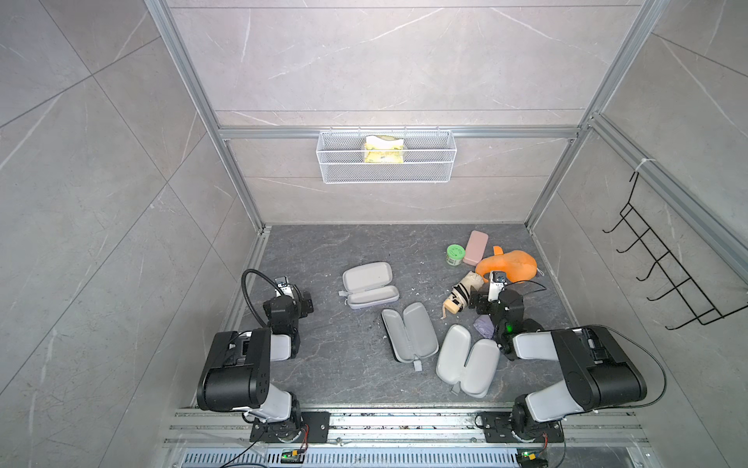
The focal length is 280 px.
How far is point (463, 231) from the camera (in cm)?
121.4
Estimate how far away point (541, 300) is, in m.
0.998
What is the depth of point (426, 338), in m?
0.907
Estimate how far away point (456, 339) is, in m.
0.900
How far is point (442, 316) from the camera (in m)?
0.954
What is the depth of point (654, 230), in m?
0.715
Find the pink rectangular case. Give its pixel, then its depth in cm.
(477, 244), 112.8 cm
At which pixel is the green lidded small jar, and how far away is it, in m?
(455, 253), 1.072 m
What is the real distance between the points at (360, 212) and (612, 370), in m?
0.964
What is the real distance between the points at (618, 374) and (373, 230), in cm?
90.9
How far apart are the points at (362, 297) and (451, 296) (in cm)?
30.8
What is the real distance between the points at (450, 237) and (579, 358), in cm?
75.2
